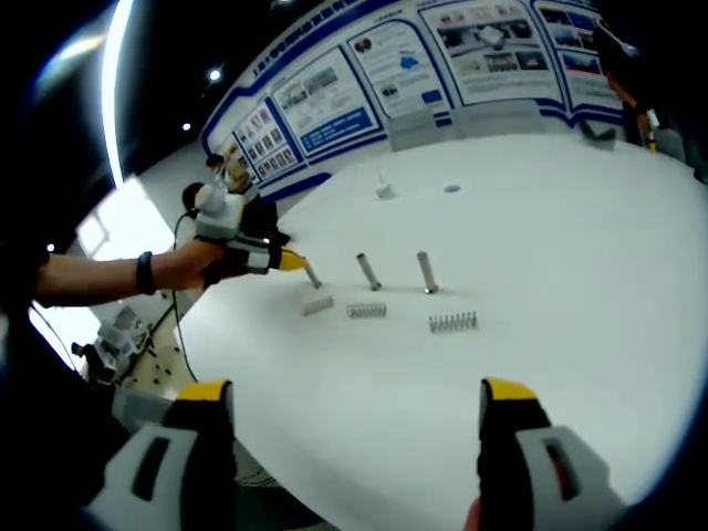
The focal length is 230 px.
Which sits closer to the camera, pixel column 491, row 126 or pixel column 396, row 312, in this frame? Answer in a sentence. Depth-wise, of pixel column 491, row 126 and pixel column 396, row 312, the nearer is pixel column 396, row 312.
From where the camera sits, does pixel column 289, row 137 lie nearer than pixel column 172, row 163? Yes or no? yes
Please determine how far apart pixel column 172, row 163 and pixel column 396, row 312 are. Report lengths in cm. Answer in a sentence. Going straight from pixel column 172, row 163 to pixel column 396, row 312 covers 494.6 cm.
